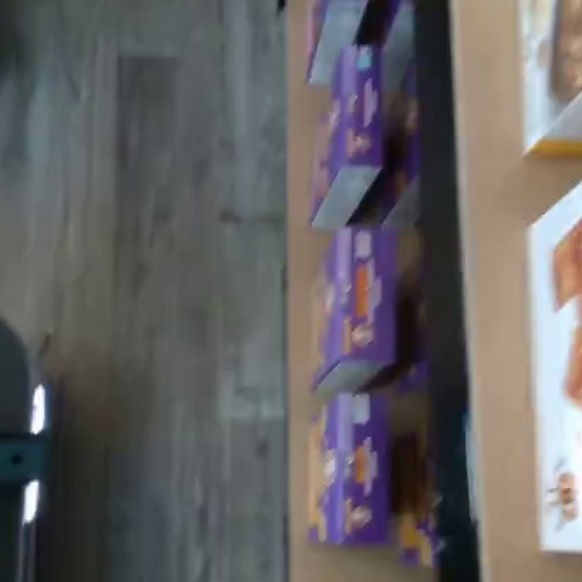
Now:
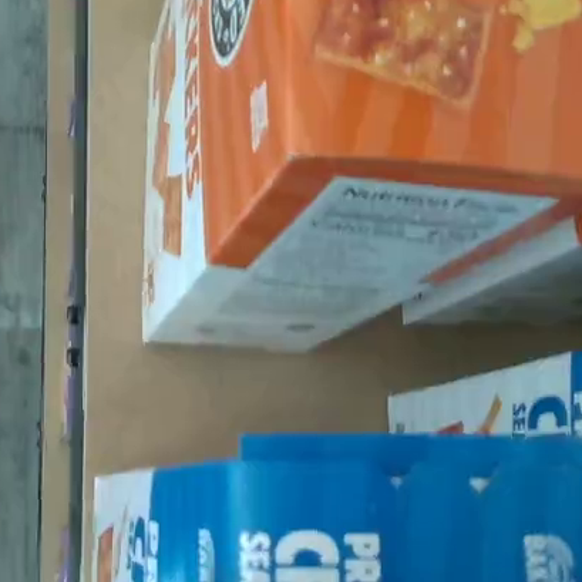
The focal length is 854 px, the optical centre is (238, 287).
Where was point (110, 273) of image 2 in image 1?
[504, 477]
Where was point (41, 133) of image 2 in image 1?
[277, 223]
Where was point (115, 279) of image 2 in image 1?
[510, 483]
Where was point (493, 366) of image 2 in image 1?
out of view
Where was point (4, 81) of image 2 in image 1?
[244, 176]
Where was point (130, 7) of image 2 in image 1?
[503, 188]
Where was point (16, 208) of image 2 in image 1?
[256, 300]
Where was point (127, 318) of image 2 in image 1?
[525, 526]
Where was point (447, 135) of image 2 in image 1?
out of view
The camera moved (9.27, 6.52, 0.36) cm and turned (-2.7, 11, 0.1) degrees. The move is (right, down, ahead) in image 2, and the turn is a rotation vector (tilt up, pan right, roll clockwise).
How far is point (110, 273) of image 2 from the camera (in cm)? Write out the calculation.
Match in image 1: (504, 477)
Lens distortion: small
Corrected for the turn = (504, 477) rotated by (2.7, -11, -0.1) degrees = (331, 428)
Disparity in x = 331 - 110 = 221 px
Pixels from centre = 331 - 238 = 93 px
Depth = (focal length * move right - pixels from centre * move ahead) / disparity = (854 * 9.27 - 93 * 0.36) / 221 = (7916.58 - 33.48) / 221 = 7883.1 / 221 = 35.7 cm
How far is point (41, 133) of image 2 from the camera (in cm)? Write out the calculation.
Match in image 1: (277, 223)
Lens distortion: small
Corrected for the turn = (277, 223) rotated by (2.7, -11, -0.1) degrees = (112, 181)
Disparity in x = 112 - 41 = 71 px
Pixels from centre = 112 - 238 = -126 px
Depth = (focal length * move right - pixels from centre * move ahead) / disparity = (854 * 9.27 - (-126) * 0.36) / 71 = (7916.58 - (-45.36)) / 71 = 7961.94 / 71 = 112.1 cm
